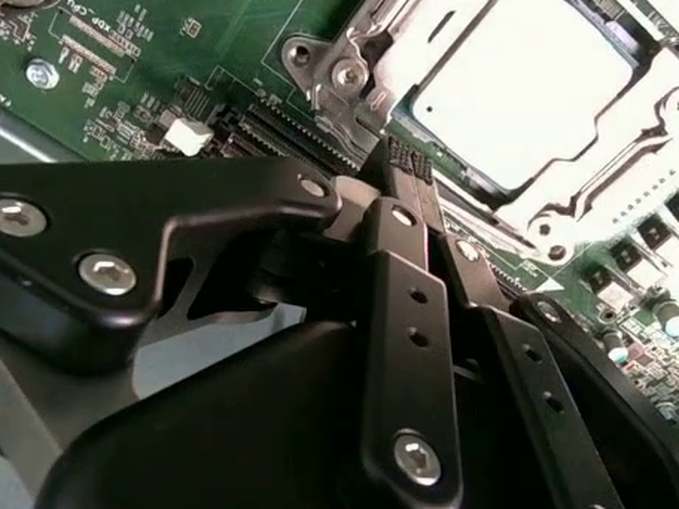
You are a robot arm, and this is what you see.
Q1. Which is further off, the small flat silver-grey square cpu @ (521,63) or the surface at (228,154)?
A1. surface at (228,154)

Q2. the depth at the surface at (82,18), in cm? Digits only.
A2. 15.5

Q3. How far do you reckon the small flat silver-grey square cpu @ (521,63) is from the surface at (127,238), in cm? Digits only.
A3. 10.6

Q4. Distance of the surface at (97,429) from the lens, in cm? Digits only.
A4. 6.3

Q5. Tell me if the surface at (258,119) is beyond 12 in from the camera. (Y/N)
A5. N

